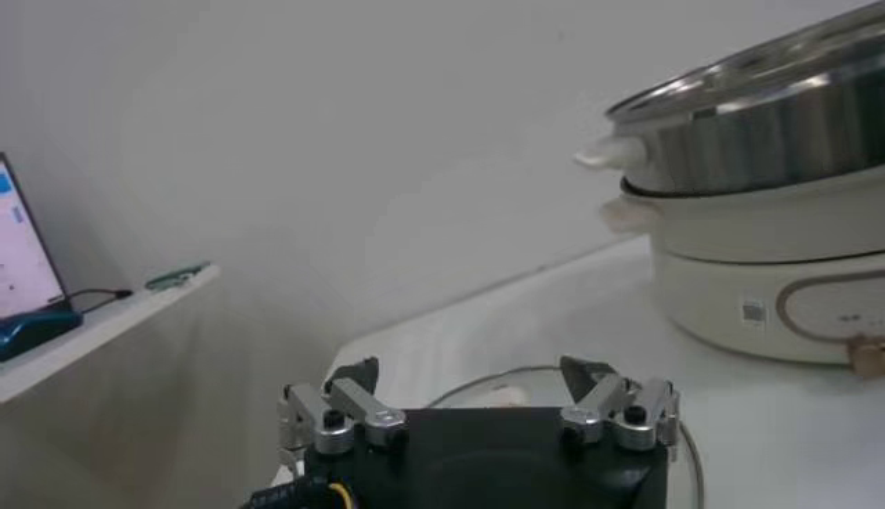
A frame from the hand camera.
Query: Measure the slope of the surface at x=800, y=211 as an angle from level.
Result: approximately 87°
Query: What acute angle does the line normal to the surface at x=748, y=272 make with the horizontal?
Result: approximately 9°
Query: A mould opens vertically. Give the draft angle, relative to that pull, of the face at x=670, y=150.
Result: approximately 0°
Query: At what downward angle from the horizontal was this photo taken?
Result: approximately 14°
